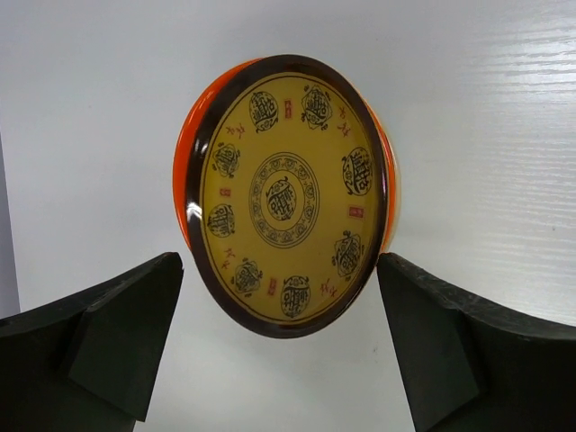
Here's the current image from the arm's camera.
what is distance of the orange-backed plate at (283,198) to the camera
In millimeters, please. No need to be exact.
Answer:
213 millimetres
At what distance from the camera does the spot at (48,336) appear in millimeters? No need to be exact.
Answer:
70 millimetres
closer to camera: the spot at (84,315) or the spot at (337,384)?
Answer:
The spot at (84,315)
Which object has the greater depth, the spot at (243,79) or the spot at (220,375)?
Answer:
The spot at (220,375)
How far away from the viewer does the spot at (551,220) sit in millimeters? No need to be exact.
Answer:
179 millimetres
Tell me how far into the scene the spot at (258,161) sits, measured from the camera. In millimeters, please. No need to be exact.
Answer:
216 millimetres
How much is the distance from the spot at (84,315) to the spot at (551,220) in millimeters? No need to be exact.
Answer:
208 millimetres
